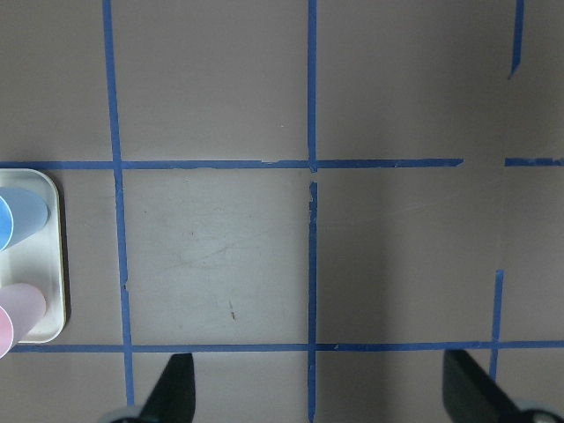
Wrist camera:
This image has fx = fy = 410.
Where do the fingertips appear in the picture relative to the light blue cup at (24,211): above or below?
below

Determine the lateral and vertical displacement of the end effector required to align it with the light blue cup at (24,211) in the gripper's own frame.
left by 30.0 centimetres, up by 2.6 centimetres

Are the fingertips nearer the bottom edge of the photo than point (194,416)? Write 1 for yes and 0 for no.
0

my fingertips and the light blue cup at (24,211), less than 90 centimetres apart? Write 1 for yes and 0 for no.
1

